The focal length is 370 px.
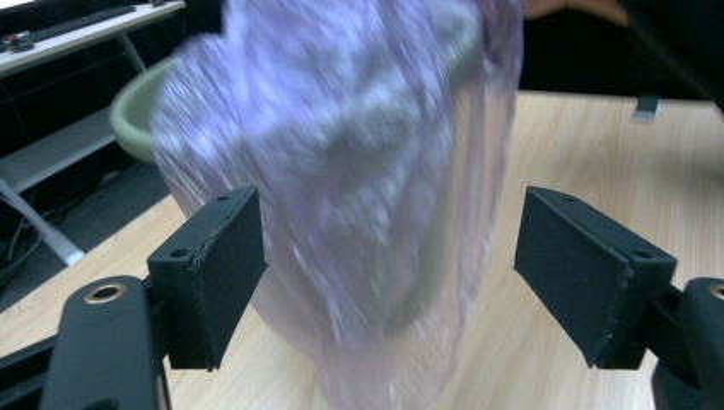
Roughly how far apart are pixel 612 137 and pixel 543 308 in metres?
0.262

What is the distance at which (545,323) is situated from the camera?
0.274m

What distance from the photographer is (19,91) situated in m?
1.552

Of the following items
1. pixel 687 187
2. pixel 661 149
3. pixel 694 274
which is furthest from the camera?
pixel 661 149

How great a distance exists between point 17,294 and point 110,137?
0.773 m

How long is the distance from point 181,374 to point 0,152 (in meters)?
1.887

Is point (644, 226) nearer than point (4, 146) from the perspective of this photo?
Yes

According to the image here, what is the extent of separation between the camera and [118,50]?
1798 millimetres

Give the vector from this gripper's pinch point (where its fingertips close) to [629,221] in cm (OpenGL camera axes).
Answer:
(23.1, -0.7, -21.8)

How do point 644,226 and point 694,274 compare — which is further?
point 644,226

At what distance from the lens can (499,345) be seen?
268 millimetres

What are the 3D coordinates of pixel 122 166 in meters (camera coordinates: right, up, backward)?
(-1.314, 0.212, -2.016)

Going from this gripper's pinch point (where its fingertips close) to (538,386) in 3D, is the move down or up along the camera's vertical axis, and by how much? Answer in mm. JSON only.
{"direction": "down", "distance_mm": 111}

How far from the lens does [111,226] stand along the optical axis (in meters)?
1.641

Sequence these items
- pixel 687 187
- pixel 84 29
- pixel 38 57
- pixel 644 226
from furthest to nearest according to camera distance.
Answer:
pixel 84 29, pixel 38 57, pixel 687 187, pixel 644 226

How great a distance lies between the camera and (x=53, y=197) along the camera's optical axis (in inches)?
69.52

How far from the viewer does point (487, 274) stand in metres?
0.318

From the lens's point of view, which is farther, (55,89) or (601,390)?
(55,89)

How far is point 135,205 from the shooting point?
68.41 inches

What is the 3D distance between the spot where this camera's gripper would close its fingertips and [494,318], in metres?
0.211

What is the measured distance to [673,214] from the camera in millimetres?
328

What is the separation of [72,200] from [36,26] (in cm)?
78.3

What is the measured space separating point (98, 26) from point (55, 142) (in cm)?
59.1

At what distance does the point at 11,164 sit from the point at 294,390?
6.172 feet

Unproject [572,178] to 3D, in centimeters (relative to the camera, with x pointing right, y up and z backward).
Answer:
(22.1, 2.8, -38.7)

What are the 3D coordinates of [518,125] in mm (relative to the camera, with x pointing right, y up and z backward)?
(205, 104, -485)

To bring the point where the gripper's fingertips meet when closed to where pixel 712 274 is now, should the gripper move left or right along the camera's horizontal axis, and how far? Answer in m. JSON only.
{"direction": "right", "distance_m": 0.258}
